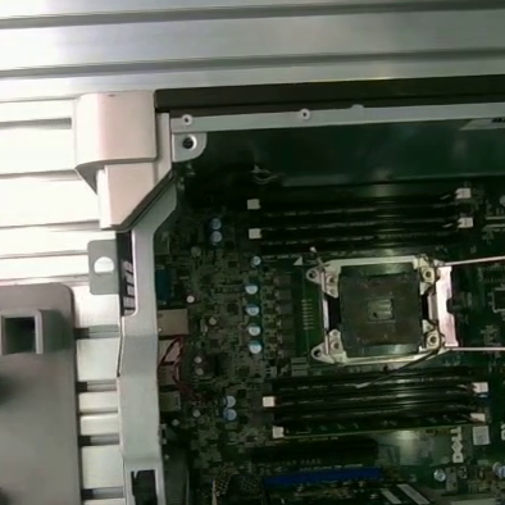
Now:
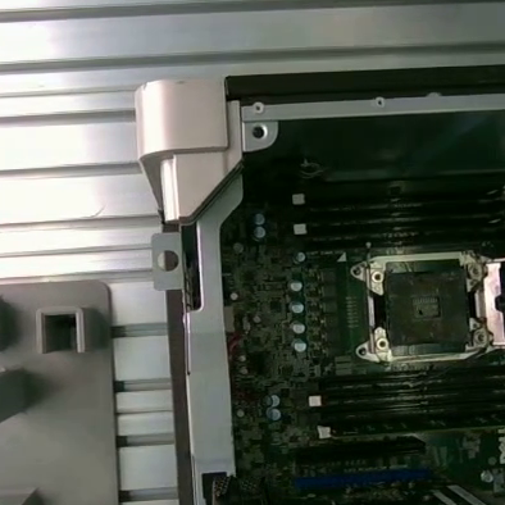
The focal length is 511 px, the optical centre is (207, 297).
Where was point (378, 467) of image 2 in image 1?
[333, 466]
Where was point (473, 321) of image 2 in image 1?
[426, 323]
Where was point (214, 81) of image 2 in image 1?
[145, 94]
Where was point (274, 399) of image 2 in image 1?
[230, 399]
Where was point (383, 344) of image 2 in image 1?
[337, 345]
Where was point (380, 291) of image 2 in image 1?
[334, 294]
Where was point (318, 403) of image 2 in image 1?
[272, 403]
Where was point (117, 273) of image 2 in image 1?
[82, 276]
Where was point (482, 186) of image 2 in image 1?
[436, 191]
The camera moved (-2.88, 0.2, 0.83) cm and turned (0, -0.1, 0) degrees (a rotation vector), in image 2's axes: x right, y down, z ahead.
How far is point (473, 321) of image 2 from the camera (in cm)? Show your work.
In image 1: (426, 323)
Lens distortion: small
Without the rotation = (426, 323) rotated by (0, 0.1, 0) degrees = (427, 323)
Disparity in x = 427 - 473 = -46 px
Pixels from centre = 427 - 207 = 220 px
Depth = (focal length * move right - pixels from centre * move ahead) / disparity = (511 * (-2.88) - 220 * 0.83) / (-46) = (-1471.68 - 182.6) / (-46) = -1654.28 / (-46) = 36.0 cm
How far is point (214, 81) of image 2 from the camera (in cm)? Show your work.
In image 1: (145, 94)
Lens distortion: small
Without the rotation = (145, 94) rotated by (0, 0.1, 0) degrees = (146, 94)
Disparity in x = 146 - 214 = -68 px
Pixels from centre = 146 - 207 = -61 px
Depth = (focal length * move right - pixels from centre * move ahead) / disparity = (511 * (-2.88) - (-61) * 0.83) / (-68) = (-1471.68 - (-50.63)) / (-68) = -1421.05 / (-68) = 20.9 cm
